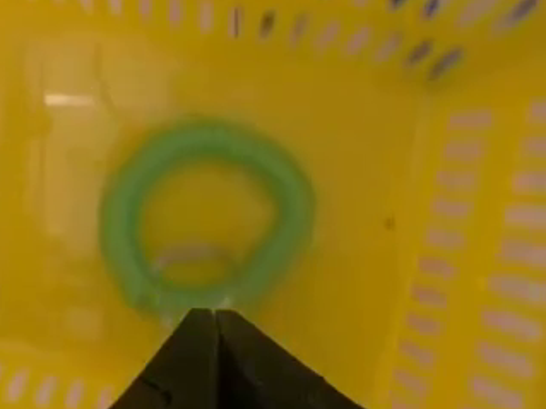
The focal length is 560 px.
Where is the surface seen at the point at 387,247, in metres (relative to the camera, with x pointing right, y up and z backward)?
(0.029, -0.011, -0.151)

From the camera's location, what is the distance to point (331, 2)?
122 millimetres

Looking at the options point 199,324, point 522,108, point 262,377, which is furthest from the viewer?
point 522,108

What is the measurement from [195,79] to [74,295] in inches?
2.48

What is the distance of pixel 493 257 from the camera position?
0.127 meters

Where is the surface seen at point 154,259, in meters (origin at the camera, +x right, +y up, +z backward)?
(-0.030, -0.014, -0.139)

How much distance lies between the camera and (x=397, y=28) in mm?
128

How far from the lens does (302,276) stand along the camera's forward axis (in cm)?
14.7

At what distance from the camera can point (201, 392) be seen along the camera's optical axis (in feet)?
0.226

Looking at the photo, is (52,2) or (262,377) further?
(52,2)

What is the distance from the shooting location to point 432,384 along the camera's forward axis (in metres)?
0.137

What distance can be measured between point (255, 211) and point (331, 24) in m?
0.047

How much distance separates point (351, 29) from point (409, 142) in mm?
35

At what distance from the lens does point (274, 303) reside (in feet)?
0.477

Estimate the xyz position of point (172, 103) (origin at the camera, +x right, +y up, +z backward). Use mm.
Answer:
(-26, 25, -139)

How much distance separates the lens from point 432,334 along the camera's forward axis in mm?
141

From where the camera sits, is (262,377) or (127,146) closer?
(262,377)

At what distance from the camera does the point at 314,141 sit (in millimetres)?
146

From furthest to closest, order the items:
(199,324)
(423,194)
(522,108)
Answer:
(423,194) → (522,108) → (199,324)

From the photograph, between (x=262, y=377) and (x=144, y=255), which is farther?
(x=144, y=255)

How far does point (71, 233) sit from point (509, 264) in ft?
0.326

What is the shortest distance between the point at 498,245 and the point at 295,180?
0.047 meters

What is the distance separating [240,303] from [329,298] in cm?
2.4
